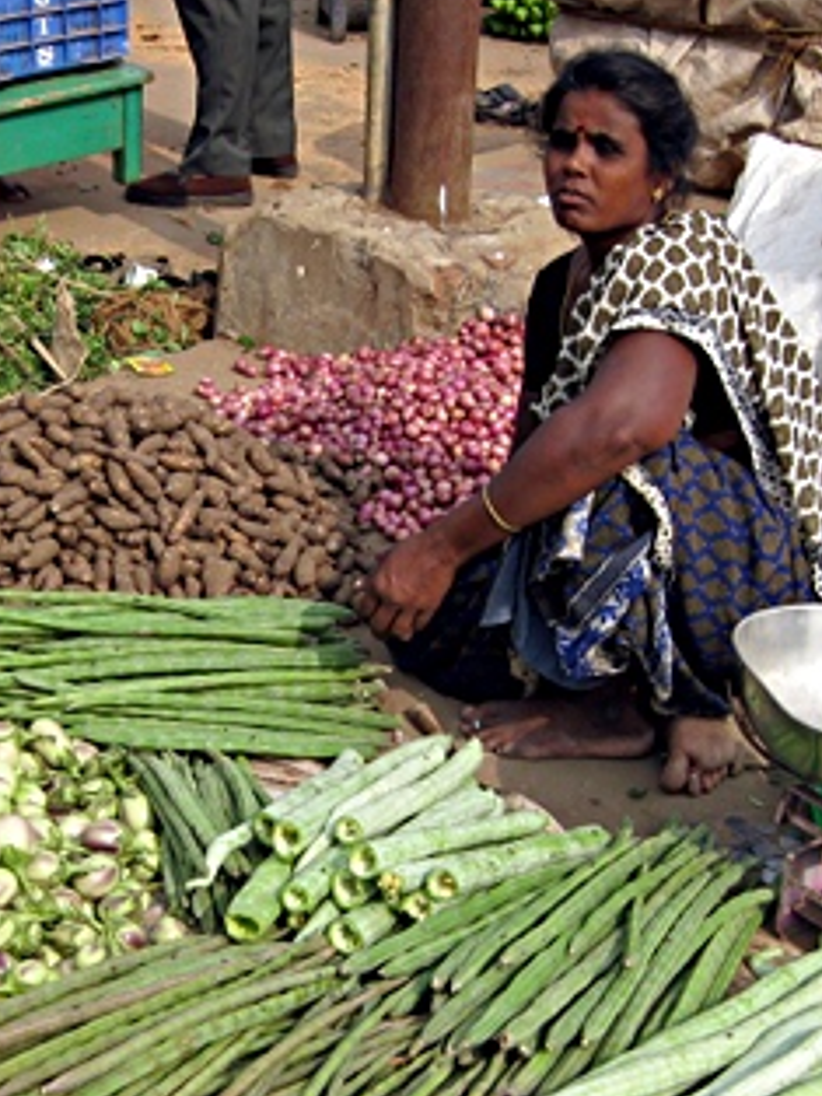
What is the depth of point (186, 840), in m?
3.479
